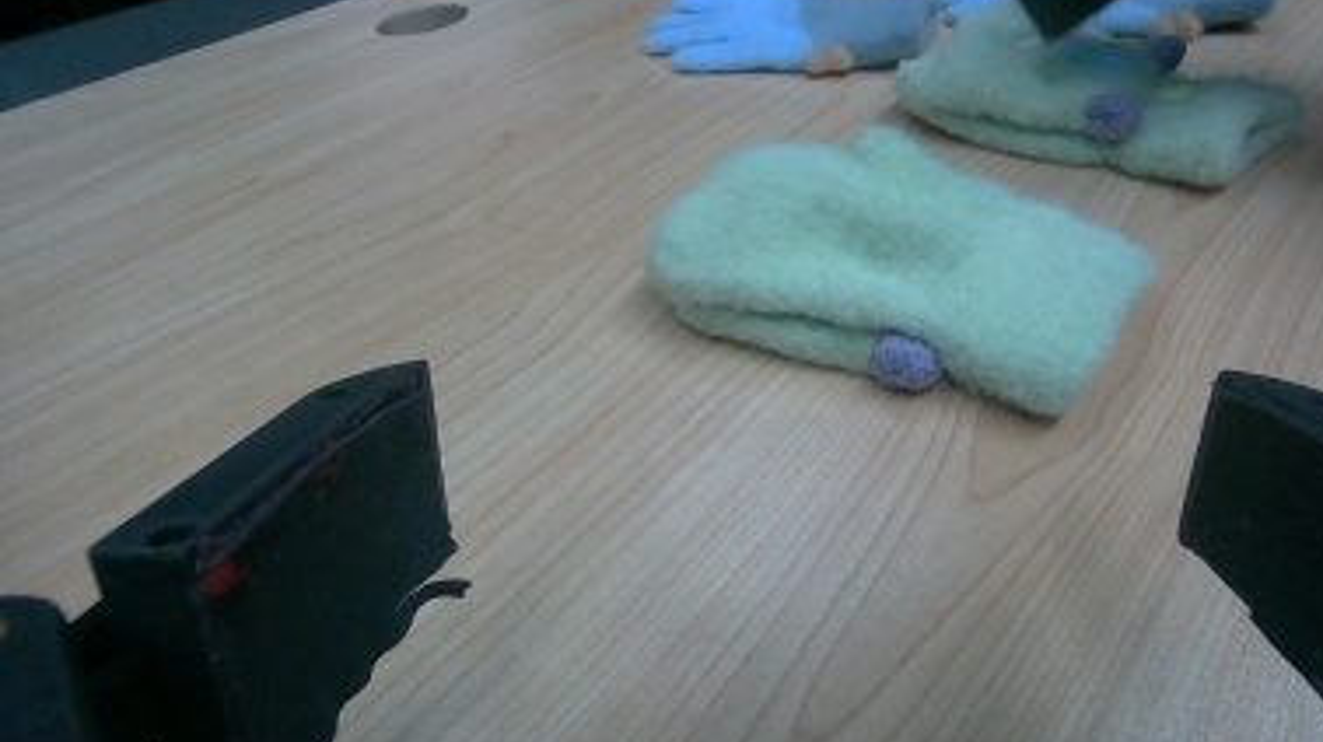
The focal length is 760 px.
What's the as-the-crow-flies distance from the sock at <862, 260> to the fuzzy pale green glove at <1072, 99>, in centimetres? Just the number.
11.0
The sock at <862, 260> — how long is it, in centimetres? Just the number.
10.8
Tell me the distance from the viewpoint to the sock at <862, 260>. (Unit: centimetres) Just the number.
18.4
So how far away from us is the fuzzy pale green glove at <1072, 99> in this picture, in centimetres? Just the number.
23.8
